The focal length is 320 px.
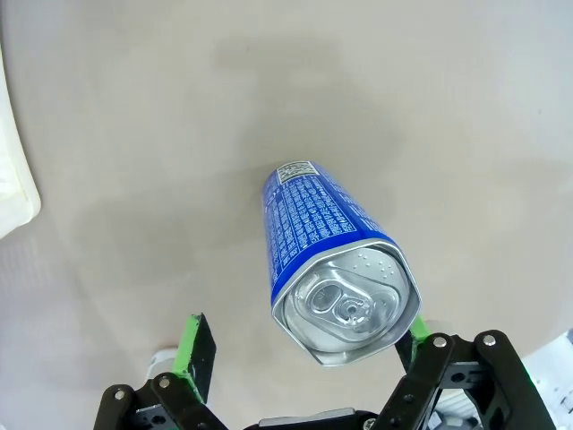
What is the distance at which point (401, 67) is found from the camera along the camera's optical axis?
19.9 centimetres

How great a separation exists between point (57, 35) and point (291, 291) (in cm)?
23.5

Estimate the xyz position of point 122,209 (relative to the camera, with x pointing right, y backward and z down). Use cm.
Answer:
(-12.0, -21.6, -0.8)

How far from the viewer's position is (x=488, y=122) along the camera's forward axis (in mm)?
219

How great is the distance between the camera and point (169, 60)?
18.3 centimetres

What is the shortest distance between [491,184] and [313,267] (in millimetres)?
223

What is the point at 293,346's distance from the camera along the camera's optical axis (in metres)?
0.276

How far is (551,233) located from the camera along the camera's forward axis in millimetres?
269

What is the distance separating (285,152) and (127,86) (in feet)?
0.385

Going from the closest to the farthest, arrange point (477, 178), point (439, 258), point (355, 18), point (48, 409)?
point (355, 18)
point (477, 178)
point (439, 258)
point (48, 409)

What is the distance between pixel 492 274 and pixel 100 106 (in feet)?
1.211

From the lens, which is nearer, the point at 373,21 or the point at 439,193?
the point at 373,21

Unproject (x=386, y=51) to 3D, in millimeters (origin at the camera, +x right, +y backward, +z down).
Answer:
(68, -195, -116)

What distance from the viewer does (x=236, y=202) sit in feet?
0.733

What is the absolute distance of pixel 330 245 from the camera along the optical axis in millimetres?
100

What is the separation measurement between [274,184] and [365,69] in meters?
0.101

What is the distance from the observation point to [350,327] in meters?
0.107

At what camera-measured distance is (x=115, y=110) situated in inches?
7.49

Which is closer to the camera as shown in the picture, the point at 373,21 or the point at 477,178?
the point at 373,21

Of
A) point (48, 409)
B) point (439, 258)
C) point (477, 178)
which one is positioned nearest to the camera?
point (477, 178)

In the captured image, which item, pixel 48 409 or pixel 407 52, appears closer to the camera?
pixel 407 52

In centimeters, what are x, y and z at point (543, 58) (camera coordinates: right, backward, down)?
(23.4, -20.1, -14.8)

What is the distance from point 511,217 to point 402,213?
123mm
